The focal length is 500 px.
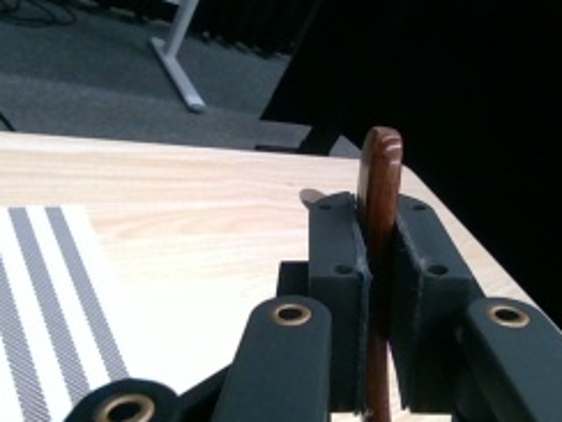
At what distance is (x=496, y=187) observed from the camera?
4.892 ft

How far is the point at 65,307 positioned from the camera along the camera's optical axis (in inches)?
12.38

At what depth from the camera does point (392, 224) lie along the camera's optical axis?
0.094m

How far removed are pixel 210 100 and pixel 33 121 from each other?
78.4 cm

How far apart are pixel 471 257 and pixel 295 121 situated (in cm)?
126.3

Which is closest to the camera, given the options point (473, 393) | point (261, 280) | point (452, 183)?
point (473, 393)

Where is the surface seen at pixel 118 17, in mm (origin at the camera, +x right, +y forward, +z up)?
(-734, 2321, 882)

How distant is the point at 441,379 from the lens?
80 millimetres

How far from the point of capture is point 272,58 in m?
2.886

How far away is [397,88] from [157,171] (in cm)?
150.4

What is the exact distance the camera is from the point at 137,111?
5.924 ft

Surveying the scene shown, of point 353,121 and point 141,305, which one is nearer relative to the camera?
point 141,305

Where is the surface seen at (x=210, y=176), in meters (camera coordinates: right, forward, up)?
(-0.067, 0.491, 0.034)

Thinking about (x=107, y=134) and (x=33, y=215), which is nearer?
(x=33, y=215)

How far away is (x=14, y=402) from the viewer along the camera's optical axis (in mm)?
263

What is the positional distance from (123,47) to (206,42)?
1.865ft

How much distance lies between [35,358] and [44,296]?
4.3 cm

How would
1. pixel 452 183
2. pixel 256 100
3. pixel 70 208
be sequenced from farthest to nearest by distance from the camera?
1. pixel 256 100
2. pixel 452 183
3. pixel 70 208

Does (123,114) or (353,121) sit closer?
(123,114)

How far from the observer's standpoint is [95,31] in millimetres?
2110

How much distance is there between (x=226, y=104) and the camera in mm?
2169

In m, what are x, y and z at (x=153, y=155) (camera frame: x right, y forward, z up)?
(-0.116, 0.470, 0.051)

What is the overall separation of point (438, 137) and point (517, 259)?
0.484m
